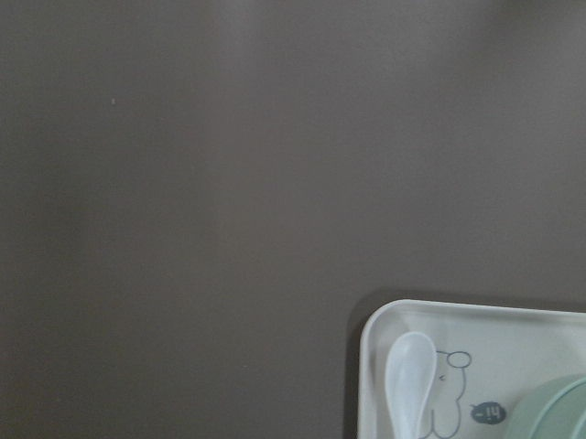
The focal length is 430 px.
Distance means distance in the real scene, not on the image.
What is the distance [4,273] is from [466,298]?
12.93 inches

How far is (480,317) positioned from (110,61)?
336 millimetres

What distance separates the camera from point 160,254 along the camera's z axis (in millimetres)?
297

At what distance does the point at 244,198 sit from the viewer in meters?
0.31

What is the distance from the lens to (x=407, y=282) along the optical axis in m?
0.32

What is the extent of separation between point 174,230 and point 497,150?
26.5 cm

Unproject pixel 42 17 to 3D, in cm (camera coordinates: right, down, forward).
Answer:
(-18.2, -14.8, 30.7)

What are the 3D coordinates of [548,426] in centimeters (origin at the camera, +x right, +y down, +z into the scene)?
(15.3, 12.3, 25.4)

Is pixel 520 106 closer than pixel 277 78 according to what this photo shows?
No

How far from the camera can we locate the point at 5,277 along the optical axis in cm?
28.0

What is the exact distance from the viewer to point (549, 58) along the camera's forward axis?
372 mm

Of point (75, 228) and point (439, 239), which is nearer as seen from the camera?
point (75, 228)

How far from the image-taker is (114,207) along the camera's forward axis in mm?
297

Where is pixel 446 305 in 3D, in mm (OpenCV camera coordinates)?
(113, 62, 315)

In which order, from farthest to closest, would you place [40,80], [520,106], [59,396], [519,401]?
[520,106] → [519,401] → [40,80] → [59,396]

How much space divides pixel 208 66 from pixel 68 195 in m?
0.14

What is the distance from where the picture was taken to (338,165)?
32.7 centimetres

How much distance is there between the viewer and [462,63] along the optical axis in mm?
357

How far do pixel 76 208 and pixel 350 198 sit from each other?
7.69 inches

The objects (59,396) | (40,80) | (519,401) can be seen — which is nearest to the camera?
(59,396)

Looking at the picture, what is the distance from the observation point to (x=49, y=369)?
276 mm

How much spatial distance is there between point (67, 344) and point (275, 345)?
0.452 feet

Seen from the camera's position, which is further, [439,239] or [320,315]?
[439,239]
